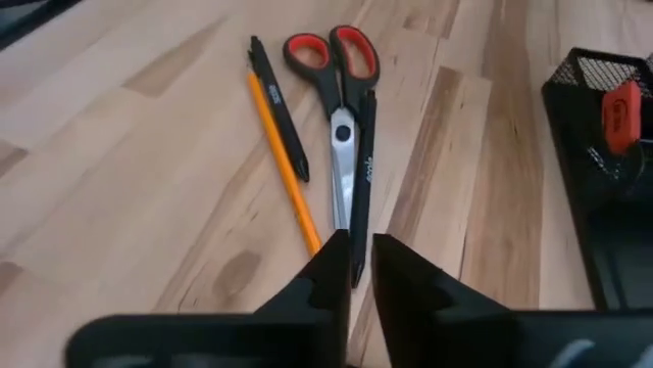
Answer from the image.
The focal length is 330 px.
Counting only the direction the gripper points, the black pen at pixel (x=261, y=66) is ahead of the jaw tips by 172 mm.
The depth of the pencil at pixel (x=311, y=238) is 181 mm.
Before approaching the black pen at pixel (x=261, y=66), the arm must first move 65 mm to the left and 52 mm up.
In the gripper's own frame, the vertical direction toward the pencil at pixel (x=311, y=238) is down.
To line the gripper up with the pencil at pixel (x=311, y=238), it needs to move 22 mm to the left.
